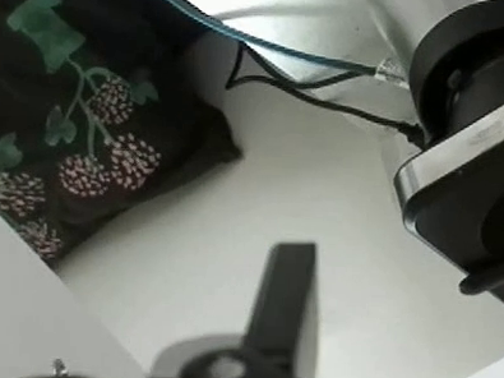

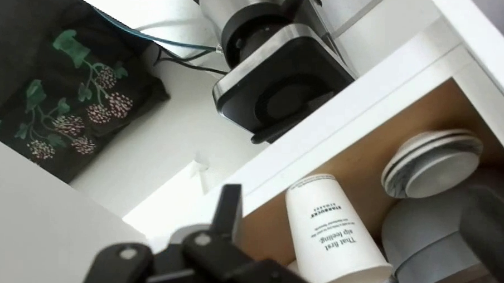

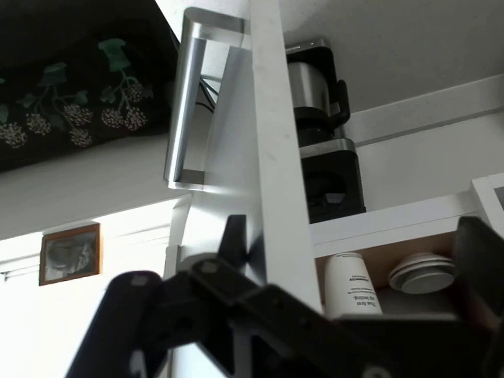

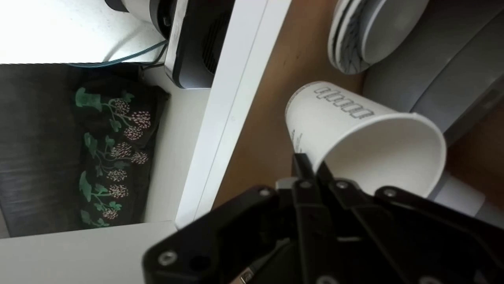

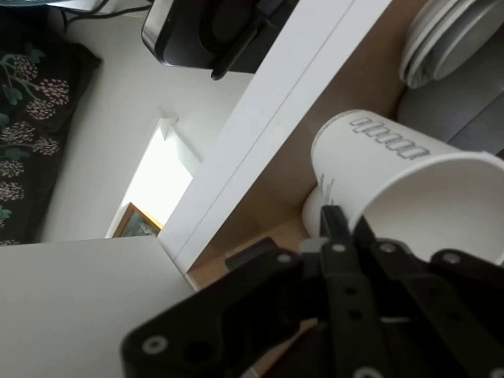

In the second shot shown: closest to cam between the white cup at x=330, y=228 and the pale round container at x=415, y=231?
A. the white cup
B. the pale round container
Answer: A. the white cup
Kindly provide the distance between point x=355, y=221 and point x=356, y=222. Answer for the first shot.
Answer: 0.3 centimetres
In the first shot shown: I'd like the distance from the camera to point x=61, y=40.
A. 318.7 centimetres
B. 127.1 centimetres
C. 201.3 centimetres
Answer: B. 127.1 centimetres
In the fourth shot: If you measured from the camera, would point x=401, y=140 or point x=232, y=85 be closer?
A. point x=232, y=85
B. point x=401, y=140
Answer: B. point x=401, y=140
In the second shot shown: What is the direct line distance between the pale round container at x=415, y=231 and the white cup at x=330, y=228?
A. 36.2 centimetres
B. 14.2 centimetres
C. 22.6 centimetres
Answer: B. 14.2 centimetres
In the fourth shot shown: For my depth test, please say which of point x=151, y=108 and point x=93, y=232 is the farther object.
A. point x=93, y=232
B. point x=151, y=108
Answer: B. point x=151, y=108
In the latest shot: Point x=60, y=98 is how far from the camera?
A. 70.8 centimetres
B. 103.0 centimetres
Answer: B. 103.0 centimetres
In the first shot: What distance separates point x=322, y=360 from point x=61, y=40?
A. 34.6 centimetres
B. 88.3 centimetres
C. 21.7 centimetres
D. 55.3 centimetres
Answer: D. 55.3 centimetres
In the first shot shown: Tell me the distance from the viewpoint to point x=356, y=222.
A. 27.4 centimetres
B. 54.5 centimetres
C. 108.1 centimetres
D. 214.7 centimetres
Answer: C. 108.1 centimetres
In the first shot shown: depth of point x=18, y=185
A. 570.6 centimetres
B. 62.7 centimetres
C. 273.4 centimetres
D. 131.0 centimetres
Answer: D. 131.0 centimetres
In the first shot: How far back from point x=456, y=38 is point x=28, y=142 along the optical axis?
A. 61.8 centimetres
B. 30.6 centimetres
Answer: A. 61.8 centimetres
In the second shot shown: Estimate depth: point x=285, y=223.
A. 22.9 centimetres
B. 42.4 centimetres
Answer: B. 42.4 centimetres
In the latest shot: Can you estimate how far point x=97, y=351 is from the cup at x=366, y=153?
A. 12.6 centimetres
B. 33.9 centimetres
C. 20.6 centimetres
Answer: C. 20.6 centimetres
